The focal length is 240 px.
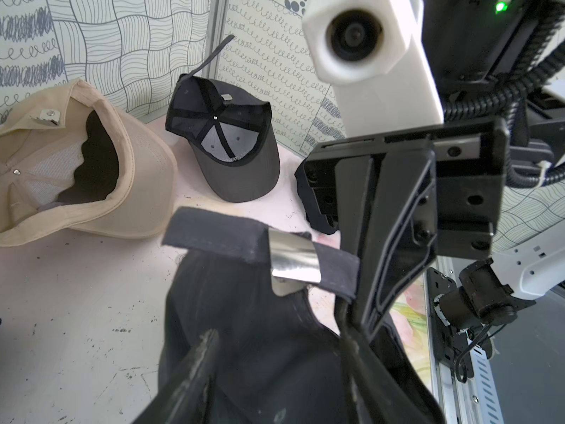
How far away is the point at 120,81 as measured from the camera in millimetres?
458

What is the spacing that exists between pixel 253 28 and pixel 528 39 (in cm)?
63.3

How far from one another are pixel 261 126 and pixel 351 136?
41.5 centimetres

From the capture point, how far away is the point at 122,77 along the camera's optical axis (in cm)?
45.7

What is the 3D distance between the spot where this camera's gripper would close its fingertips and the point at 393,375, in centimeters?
6.6

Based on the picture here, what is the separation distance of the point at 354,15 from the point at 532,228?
85.3 cm

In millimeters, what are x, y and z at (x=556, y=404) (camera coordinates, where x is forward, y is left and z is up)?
(461, -514, -337)

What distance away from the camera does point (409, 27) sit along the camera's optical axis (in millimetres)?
86

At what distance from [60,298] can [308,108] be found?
0.636m

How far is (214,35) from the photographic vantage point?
636mm

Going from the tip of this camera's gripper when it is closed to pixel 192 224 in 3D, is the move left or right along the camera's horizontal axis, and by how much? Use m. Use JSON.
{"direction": "left", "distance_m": 0.030}

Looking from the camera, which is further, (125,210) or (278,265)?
(125,210)

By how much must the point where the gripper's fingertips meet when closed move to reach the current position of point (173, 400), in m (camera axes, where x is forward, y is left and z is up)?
(-0.033, 0.028, 0.002)

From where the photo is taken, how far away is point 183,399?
2.58 inches

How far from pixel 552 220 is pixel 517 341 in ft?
1.027

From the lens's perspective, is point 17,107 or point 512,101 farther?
point 17,107

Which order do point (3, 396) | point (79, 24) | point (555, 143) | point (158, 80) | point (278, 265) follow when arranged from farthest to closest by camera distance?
1. point (158, 80)
2. point (79, 24)
3. point (3, 396)
4. point (555, 143)
5. point (278, 265)

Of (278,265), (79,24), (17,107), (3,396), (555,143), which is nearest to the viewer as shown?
(278,265)

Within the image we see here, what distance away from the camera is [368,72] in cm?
9.7

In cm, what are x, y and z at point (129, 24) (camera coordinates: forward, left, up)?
(41.8, 27.6, 31.6)

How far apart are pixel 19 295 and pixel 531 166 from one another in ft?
1.666

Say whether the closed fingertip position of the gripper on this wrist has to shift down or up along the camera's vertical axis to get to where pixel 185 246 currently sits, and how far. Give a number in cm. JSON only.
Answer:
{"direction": "up", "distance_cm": 3.7}

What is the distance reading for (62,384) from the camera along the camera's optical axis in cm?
24.7

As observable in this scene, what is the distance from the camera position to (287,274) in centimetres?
8.3

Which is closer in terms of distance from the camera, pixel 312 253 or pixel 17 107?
pixel 312 253

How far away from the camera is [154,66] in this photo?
0.517 m

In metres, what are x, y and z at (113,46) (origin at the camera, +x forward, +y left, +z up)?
(0.410, 0.299, 0.274)
